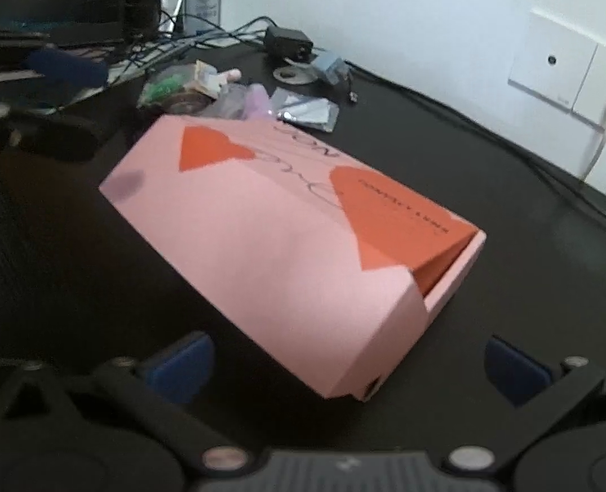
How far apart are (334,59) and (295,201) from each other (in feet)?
1.19

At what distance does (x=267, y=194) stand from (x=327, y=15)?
0.49m

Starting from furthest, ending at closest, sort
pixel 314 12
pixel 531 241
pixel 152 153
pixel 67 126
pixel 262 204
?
pixel 314 12
pixel 531 241
pixel 152 153
pixel 262 204
pixel 67 126

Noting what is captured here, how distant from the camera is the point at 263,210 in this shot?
18.0cm

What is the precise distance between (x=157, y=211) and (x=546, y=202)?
0.36 metres

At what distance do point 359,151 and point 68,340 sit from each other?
302 millimetres

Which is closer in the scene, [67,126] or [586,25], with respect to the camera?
[67,126]

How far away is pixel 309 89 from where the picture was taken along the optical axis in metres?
0.49

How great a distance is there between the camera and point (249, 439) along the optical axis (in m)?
0.20

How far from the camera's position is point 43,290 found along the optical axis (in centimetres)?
25.8

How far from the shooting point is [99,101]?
452 mm

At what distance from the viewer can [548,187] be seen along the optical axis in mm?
386

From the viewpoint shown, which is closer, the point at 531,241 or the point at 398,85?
the point at 531,241

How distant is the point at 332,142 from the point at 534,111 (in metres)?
0.25

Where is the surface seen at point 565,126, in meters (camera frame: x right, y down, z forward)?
(0.301, -0.139, 0.401)

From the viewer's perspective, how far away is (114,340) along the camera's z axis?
0.784 ft

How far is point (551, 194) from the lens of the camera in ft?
1.24

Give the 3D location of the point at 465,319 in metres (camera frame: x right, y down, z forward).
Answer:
(0.110, 0.051, 0.266)

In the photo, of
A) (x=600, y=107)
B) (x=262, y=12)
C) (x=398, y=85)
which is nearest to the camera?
(x=600, y=107)

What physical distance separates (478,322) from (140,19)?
2.476 ft

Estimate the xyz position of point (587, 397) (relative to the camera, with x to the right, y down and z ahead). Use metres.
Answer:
(0.058, 0.032, 0.068)

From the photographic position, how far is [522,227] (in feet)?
1.10

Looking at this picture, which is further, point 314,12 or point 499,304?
point 314,12
